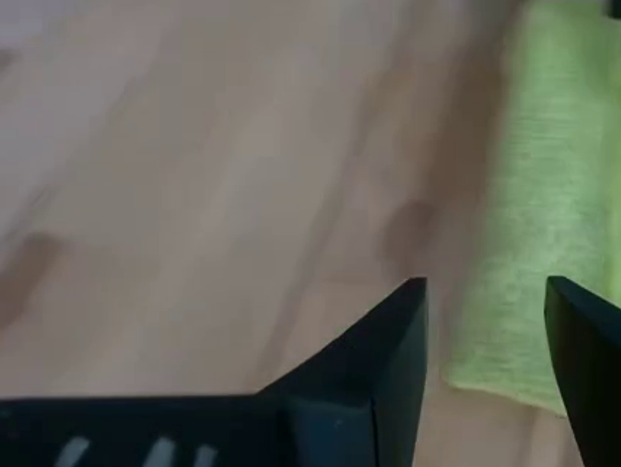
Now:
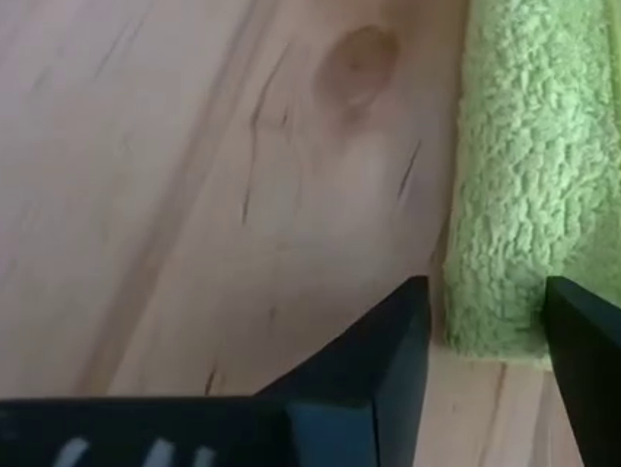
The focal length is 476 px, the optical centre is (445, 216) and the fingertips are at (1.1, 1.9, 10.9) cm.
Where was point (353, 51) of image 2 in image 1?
[403, 222]
